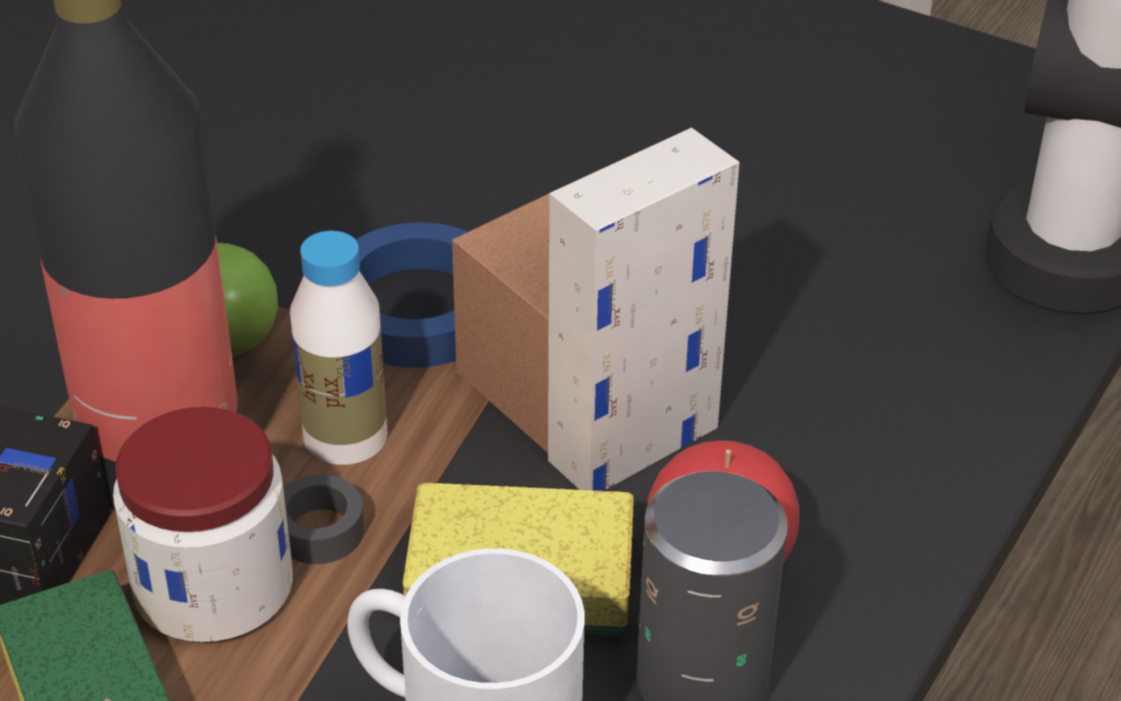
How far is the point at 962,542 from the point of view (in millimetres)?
1101

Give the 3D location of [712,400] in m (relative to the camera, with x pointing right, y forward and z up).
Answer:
(0.085, 1.147, -0.028)

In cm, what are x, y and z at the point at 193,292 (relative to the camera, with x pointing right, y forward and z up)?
(-18.4, 102.6, 2.9)

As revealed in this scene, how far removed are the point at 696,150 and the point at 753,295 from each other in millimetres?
223

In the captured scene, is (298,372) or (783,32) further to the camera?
(783,32)

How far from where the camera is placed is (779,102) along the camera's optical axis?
140.9 cm

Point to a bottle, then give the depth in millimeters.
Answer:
(123, 228), 978 millimeters

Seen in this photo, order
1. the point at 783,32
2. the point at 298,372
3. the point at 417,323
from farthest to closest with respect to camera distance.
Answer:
the point at 783,32
the point at 417,323
the point at 298,372

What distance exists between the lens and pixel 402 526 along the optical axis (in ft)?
3.629

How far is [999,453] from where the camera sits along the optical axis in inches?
45.39

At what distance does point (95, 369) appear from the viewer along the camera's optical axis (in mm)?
1041

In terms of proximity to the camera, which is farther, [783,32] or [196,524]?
[783,32]

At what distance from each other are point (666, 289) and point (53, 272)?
310 millimetres

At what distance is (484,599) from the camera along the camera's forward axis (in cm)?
97.8

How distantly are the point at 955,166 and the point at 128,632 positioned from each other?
64.4 centimetres

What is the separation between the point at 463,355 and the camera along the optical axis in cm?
118.1

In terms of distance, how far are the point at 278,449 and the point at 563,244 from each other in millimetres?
227

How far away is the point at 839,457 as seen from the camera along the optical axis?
1149 mm
